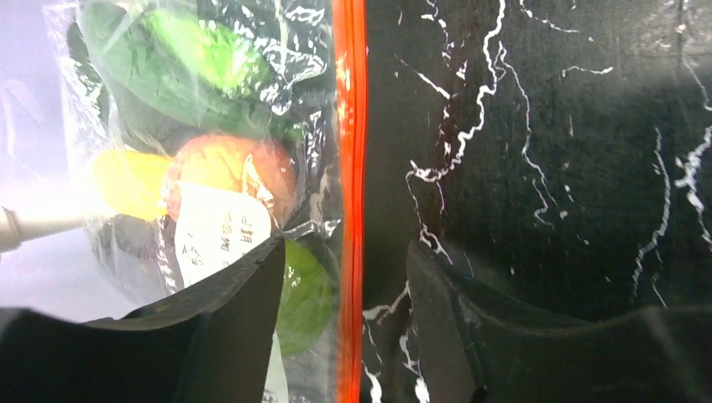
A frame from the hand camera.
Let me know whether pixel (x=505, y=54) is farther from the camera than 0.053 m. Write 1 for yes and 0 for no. 1
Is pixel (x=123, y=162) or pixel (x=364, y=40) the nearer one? Pixel (x=364, y=40)
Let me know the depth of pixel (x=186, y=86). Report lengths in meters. 0.178 m
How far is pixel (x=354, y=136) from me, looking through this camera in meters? 0.164 m
